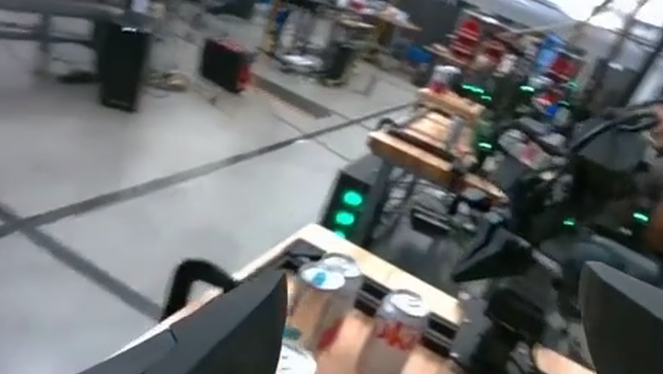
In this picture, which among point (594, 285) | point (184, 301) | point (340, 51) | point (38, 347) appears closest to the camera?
point (594, 285)

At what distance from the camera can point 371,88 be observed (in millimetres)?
6080

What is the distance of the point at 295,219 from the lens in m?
2.883

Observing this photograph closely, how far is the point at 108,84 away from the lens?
3498 mm

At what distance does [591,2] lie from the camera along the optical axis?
4789 millimetres

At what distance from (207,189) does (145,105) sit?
128.4 cm

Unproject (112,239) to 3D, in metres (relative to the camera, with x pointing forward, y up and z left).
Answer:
(2.166, -0.237, 0.971)

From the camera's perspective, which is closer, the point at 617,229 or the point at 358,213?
the point at 617,229

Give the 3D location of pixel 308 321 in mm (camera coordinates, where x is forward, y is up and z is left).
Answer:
(575, -167, 28)

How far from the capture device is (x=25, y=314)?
1648mm

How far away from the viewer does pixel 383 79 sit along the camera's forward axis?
19.299ft

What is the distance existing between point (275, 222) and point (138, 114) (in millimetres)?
1534

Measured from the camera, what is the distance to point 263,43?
234.30 inches

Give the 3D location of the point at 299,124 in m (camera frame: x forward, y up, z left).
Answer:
(4.593, 0.600, 0.294)

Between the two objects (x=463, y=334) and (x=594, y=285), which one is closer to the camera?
(x=594, y=285)

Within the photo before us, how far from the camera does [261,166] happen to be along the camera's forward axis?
3423mm

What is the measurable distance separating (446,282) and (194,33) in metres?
4.512

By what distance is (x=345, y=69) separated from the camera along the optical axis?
19.305 ft

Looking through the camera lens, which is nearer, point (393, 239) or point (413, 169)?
point (413, 169)

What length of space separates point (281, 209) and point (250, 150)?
868 mm

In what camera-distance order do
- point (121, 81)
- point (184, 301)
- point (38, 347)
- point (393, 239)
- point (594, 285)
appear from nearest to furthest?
point (594, 285) → point (184, 301) → point (38, 347) → point (393, 239) → point (121, 81)

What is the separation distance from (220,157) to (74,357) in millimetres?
1969

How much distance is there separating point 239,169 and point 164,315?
103.96 inches
